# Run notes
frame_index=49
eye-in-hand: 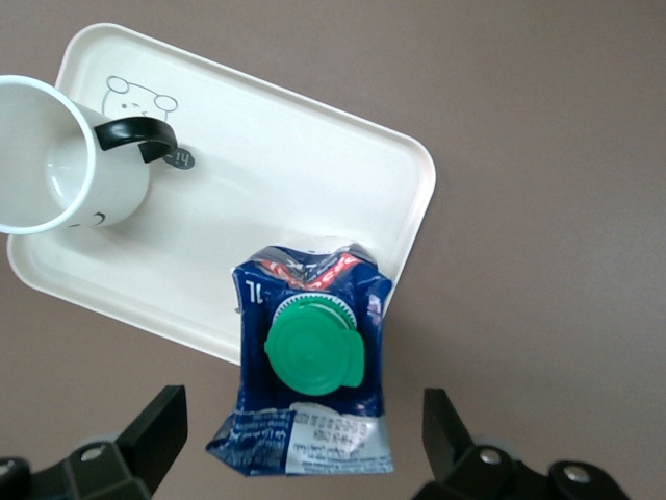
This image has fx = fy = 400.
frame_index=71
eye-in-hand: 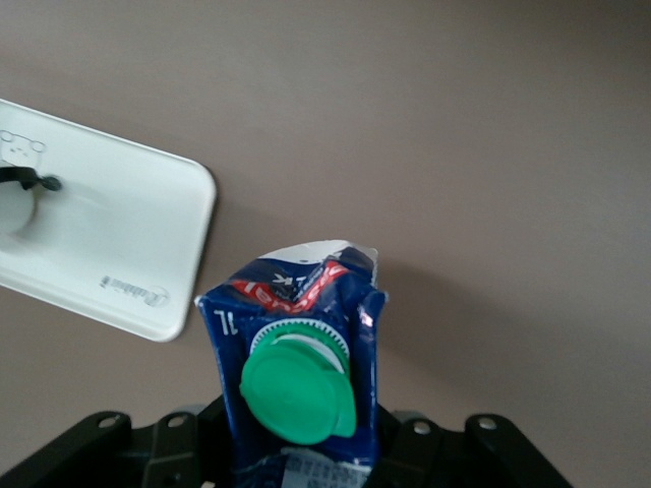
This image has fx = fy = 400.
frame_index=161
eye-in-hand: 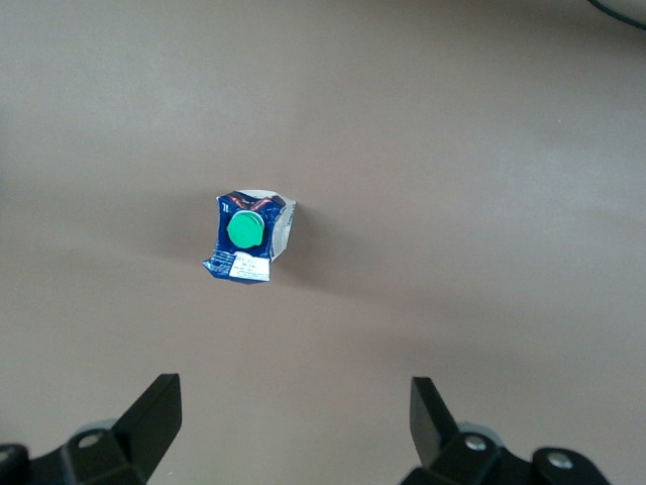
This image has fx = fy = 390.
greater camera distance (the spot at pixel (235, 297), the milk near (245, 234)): The spot at pixel (235, 297).
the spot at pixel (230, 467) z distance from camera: 0.62 metres.
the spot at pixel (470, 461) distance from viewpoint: 0.10 metres.
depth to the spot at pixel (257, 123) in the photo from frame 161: 0.53 metres.
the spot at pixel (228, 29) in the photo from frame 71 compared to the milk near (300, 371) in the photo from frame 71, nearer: The milk near (300, 371) in the photo from frame 71.
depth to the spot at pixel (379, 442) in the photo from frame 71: 0.11 metres.
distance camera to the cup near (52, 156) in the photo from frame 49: 0.32 metres.
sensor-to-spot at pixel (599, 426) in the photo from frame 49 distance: 0.35 metres.
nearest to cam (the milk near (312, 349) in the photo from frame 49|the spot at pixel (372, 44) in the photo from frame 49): The milk near (312, 349) in the photo from frame 49.
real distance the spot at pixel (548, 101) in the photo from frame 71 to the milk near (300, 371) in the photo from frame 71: 0.40 metres.
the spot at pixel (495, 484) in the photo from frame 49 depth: 0.09 metres.
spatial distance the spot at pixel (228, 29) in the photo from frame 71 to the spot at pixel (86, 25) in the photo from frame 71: 0.16 metres.
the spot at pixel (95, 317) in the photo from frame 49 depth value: 0.34 metres.
